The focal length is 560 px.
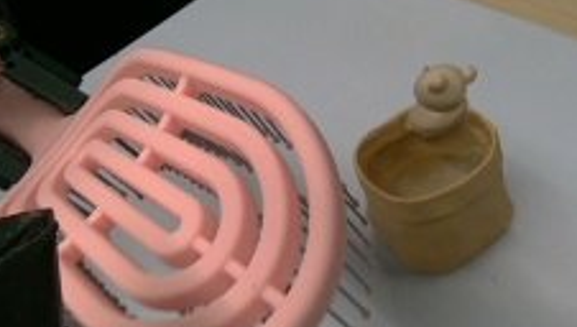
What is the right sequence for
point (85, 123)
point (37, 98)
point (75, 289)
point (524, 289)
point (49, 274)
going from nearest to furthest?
1. point (49, 274)
2. point (75, 289)
3. point (85, 123)
4. point (37, 98)
5. point (524, 289)

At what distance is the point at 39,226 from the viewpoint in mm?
81

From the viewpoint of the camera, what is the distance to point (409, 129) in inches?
12.70

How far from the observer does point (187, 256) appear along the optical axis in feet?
0.466

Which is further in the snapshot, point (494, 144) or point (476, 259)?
point (476, 259)

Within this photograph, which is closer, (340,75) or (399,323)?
(399,323)

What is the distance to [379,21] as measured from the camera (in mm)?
502

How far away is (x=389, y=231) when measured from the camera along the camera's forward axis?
314mm

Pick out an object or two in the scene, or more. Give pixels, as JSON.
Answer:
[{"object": "hairbrush", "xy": [182, 210]}]

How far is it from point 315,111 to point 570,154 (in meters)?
0.188

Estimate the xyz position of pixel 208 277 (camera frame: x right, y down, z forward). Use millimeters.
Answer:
(-20, 28, 135)

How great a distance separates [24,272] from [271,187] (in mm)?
72

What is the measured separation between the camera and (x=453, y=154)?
1.068 feet

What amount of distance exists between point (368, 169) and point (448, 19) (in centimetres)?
22.2

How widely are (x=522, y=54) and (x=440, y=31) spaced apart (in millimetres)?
72

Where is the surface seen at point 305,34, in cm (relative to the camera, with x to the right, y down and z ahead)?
(1.5, -12.0, 52.2)

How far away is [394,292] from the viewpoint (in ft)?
1.084

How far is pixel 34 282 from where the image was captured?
0.253ft
